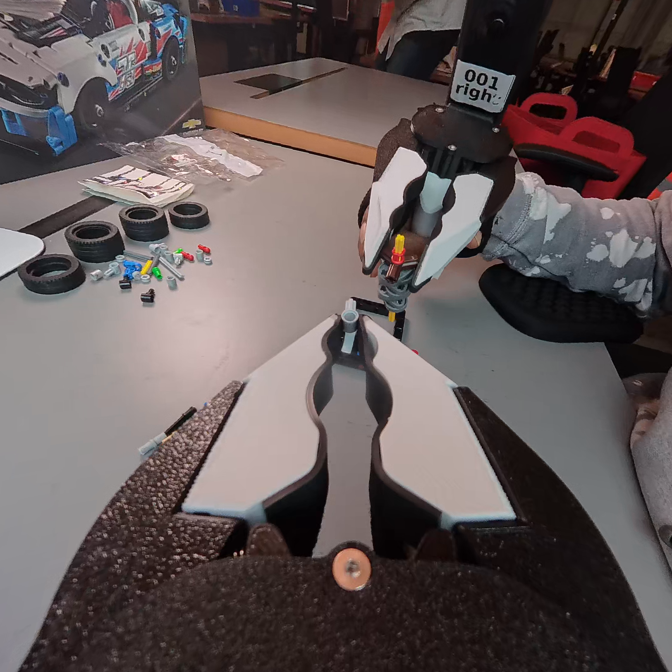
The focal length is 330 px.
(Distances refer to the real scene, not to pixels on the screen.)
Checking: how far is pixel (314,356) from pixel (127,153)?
54.4 cm
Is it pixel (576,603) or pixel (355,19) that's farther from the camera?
pixel (355,19)
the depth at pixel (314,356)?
10.8 cm
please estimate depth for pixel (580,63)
426.0 cm
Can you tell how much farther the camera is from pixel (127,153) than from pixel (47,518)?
32.1 cm
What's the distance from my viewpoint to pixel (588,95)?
383.8 cm
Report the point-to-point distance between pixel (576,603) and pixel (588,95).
548.5 cm
